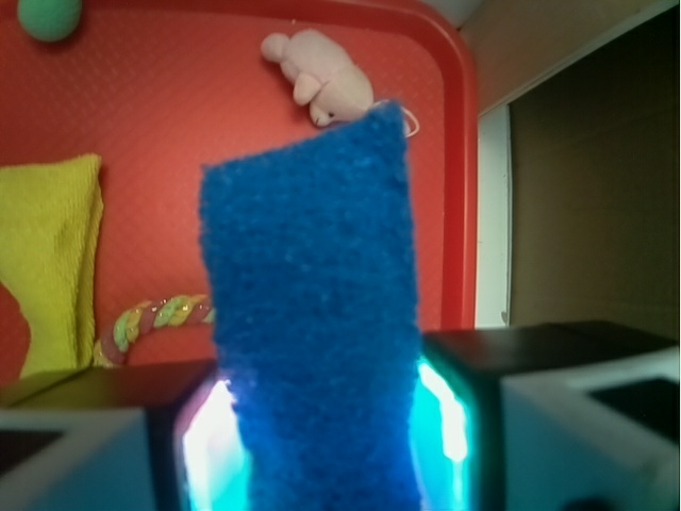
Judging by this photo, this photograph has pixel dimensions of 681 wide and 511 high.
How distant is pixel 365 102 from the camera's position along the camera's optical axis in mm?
211

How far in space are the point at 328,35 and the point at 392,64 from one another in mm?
49

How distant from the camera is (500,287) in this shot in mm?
265

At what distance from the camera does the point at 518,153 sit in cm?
26.2

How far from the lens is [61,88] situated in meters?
0.209

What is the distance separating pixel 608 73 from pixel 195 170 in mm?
256

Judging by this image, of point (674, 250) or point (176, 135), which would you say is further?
point (176, 135)

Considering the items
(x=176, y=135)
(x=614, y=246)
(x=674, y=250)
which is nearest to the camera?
(x=674, y=250)

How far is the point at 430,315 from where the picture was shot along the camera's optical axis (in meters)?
0.251

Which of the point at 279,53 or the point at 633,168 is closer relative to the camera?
the point at 633,168

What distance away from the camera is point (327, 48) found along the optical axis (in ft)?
0.667

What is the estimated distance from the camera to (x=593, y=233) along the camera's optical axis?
201 mm

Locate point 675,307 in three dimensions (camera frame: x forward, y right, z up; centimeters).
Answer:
(15.2, 17.1, -2.3)

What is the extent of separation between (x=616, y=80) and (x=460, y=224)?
12.2 cm

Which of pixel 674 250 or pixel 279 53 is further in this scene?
pixel 279 53

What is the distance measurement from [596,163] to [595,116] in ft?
0.093

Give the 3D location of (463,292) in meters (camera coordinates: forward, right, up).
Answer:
(0.240, 0.097, -0.022)

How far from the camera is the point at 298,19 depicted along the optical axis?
235mm

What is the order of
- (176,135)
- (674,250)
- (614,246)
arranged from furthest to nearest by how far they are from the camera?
(176,135)
(614,246)
(674,250)

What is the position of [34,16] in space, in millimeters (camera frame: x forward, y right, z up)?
(182, -174, 147)

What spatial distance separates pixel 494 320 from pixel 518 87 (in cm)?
16.3

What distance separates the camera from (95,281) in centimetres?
21.4

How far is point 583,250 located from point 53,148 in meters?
0.338
